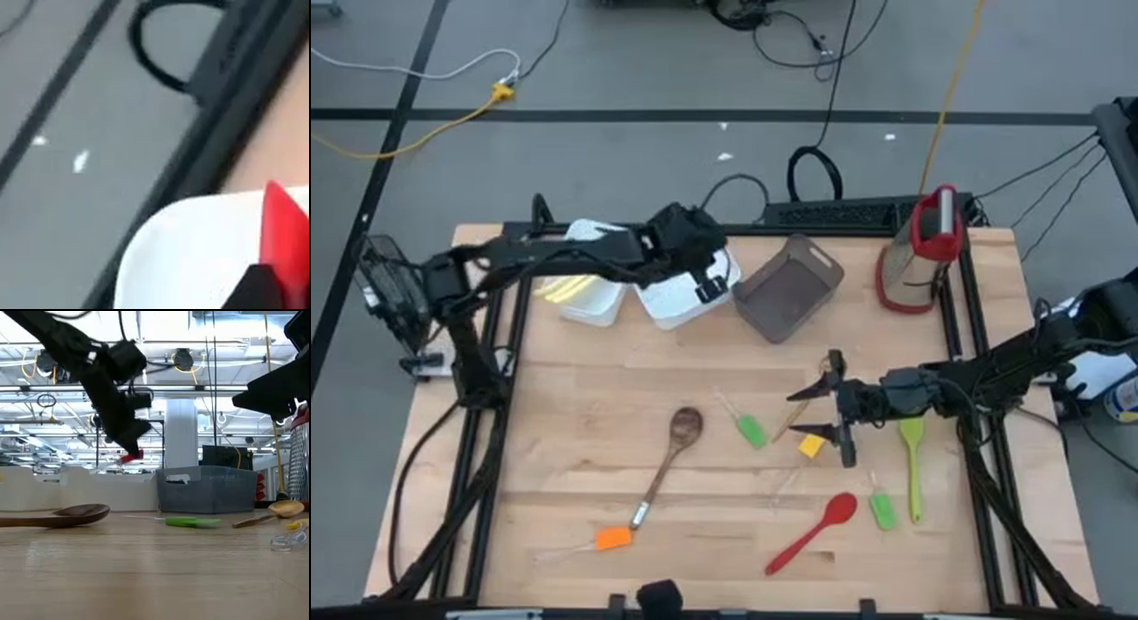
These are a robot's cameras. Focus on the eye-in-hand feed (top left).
range the red utensil near column 286, row 244 to the spot at pixel column 87, row 203: 1.34 meters
the red utensil near column 286, row 244 distance to camera: 0.10 meters
the spot at pixel column 59, row 281 depth (from camera): 1.38 meters
camera-to-spot at pixel column 145, row 149 distance: 1.39 meters
the spot at pixel column 38, row 149 depth estimate: 1.59 meters
depth excess of the spot at pixel column 87, row 32 over the spot at pixel column 87, row 203: 0.23 meters
the spot at pixel column 64, row 117 distance to camera: 1.58 meters
depth at the spot at pixel column 55, row 41: 1.71 meters
